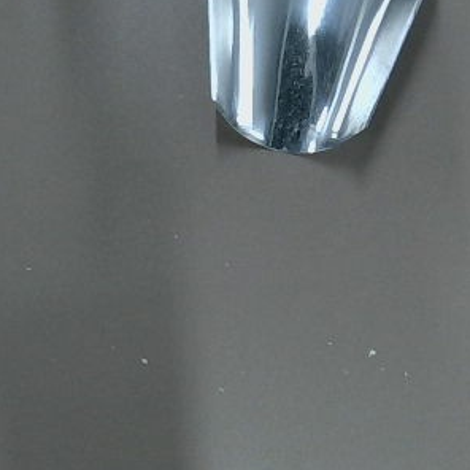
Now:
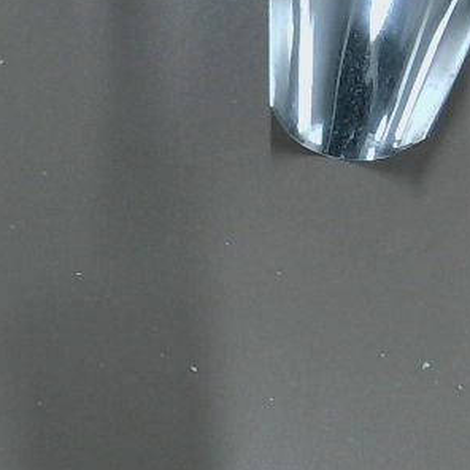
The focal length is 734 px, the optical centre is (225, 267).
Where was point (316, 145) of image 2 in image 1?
[260, 138]
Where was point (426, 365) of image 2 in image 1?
[372, 353]
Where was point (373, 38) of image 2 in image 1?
[313, 33]
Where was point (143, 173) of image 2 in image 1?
[92, 169]
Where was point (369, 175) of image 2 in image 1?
[312, 167]
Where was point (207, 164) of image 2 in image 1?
[154, 159]
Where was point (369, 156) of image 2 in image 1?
[310, 148]
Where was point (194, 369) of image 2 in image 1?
[148, 362]
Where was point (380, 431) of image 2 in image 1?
[328, 418]
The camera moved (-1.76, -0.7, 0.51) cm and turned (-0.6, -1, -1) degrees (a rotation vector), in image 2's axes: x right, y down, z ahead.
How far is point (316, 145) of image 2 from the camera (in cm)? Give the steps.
Same point in image 1: (260, 138)
Lens distortion: small
With the camera's turn undone = (260, 138) rotated by (0.6, 1, 1) degrees = (275, 131)
Shift in x = 275 - 316 = -41 px
Pixels from centre = 275 - 225 = 50 px
Depth = (focal length * move right - pixels from centre * move ahead) / shift = (734 * (-1.76) - 50 * 0.51) / (-41) = (-1291.84 - 25.5) / (-41) = -1317.34 / (-41) = 32.1 cm
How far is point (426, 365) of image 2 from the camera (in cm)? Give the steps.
Same point in image 1: (372, 353)
Lens distortion: small
With the camera's turn undone = (372, 353) rotated by (0.6, 1, 1) degrees = (384, 348)
Shift in x = 384 - 426 = -42 px
Pixels from centre = 384 - 225 = 159 px
Depth = (focal length * move right - pixels from centre * move ahead) / shift = (734 * (-1.76) - 159 * 0.51) / (-42) = (-1291.84 - 81.09) / (-42) = -1372.93 / (-42) = 32.7 cm
